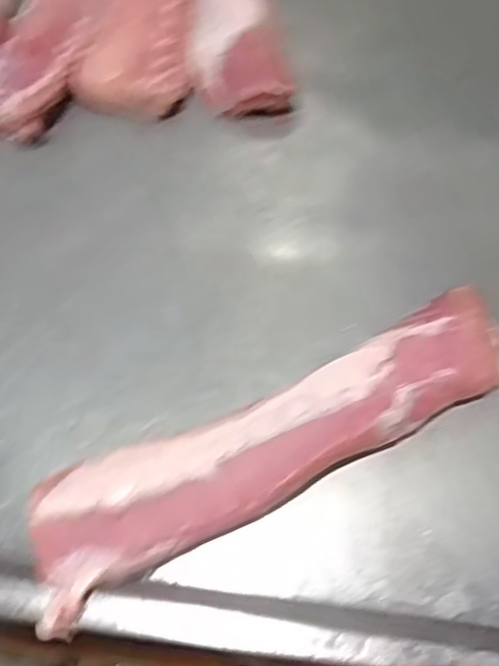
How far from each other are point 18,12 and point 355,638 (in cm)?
90.4

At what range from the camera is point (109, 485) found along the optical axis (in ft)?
2.097

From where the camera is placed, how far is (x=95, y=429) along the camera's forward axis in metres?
0.719

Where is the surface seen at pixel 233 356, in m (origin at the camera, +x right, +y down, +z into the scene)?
(-0.018, 0.027, 0.765)

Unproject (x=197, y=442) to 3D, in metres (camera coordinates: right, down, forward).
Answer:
(-0.050, 0.105, 0.653)

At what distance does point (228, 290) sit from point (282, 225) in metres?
0.130

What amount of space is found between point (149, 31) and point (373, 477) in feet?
2.171

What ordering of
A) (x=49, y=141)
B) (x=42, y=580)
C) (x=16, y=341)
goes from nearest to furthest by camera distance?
(x=42, y=580) < (x=16, y=341) < (x=49, y=141)

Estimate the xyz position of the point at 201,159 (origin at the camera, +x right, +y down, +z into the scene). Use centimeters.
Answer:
(-6.4, -23.2, 91.0)

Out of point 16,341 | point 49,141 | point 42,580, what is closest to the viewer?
point 42,580

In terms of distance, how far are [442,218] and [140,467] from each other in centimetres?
48.0

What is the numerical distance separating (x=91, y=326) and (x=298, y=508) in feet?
0.996

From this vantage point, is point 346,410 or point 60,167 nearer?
point 346,410

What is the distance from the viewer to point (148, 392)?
0.741 m

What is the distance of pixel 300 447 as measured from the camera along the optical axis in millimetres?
654

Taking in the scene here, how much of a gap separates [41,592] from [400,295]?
50.7 centimetres

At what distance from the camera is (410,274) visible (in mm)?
834

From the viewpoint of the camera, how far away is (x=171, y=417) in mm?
721

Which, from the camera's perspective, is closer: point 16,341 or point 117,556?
point 117,556

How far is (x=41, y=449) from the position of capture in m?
0.714

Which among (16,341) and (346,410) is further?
(16,341)

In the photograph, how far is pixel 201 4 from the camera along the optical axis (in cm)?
95.0

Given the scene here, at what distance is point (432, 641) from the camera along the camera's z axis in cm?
60.5
